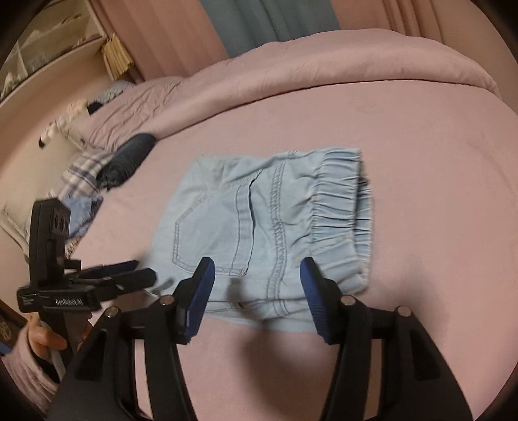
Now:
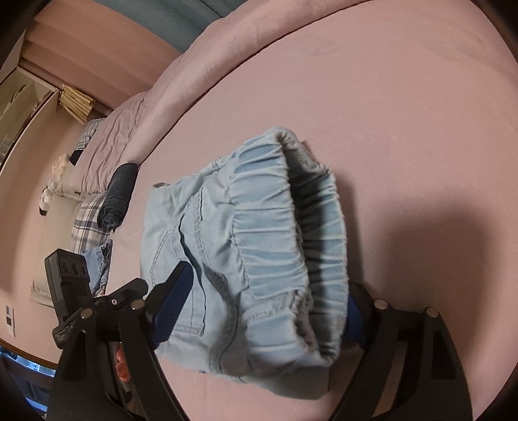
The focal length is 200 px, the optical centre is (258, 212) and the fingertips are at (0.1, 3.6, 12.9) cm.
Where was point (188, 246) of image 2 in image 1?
[253, 202]
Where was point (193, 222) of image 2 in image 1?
[270, 184]
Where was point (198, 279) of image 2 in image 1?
[252, 230]
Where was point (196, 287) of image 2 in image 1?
[246, 237]
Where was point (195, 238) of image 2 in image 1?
[270, 195]
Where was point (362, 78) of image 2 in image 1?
[394, 141]
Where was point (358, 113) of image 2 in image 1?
[388, 162]
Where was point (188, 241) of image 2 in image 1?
[256, 198]
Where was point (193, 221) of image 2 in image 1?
[271, 183]
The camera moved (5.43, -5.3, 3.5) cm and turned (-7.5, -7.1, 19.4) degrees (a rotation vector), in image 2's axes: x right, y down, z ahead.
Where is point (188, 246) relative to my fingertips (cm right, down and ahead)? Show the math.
In image 1: (253, 202)
Lens distortion: small
With the camera's turn undone = (253, 202) rotated by (7.5, 7.1, -19.4) degrees = (270, 174)
Shift in x = 270 - 188 = 82 px
Pixels from centre = 270 - 258 = 12 px
Depth = (focal length * move right - pixels from centre * move ahead) / shift = (200 * 5.43 - 12 * 3.5) / 82 = (1086 - 42) / 82 = 1044 / 82 = 12.7 cm
Right of the camera ~ -4.7 cm
Down from the camera ~ 2.3 cm
From the fingertips = (right, down, depth) - fingertips = (-4.7, 2.3, 12.7) - (0.1, 3.6, 12.9) = (-4.8, -1.3, -0.2) cm
Would the fingertips close on that exact spot? maybe
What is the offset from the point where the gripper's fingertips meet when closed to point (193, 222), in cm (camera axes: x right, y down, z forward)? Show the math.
In image 1: (270, 184)
Lens distortion: small
With the camera's turn undone = (270, 184) rotated by (7.5, 7.1, -19.4) degrees = (280, 150)
Shift in x = 280 - 193 = 87 px
Pixels from centre = 280 - 258 = 22 px
Depth = (focal length * move right - pixels from centre * move ahead) / shift = (200 * 5.43 - 22 * 3.5) / 87 = (1086 - 77) / 87 = 1009 / 87 = 11.6 cm
Right of the camera = (x - centre x) * depth / focal length = (193 - 258) * 11.6 / 200 = -3.8 cm
Down from the camera = (y - centre y) * depth / focal length = (222 - 212) * 11.6 / 200 = 0.6 cm
From the fingertips = (right, down, depth) - fingertips = (-3.8, 0.6, 11.6) - (0.1, 3.6, 12.9) = (-3.9, -3.0, -1.3) cm
Would the fingertips close on that exact spot? no
